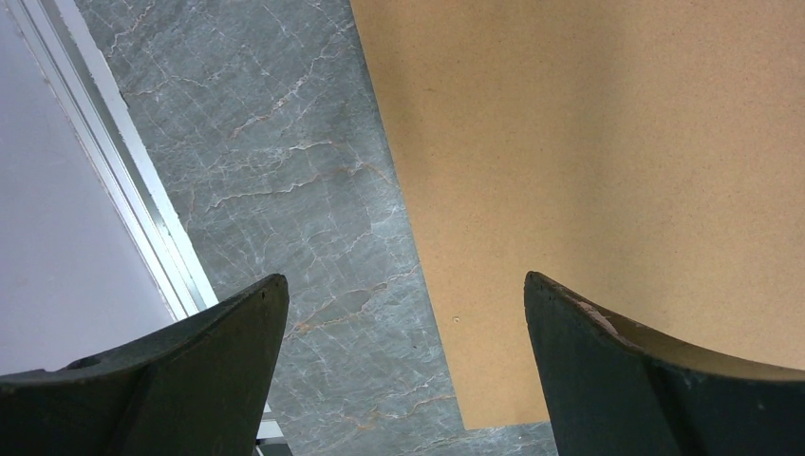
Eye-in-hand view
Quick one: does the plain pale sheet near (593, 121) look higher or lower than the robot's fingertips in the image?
higher
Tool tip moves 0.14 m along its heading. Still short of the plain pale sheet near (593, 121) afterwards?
no
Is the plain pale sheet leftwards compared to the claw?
no
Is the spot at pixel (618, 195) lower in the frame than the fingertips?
no
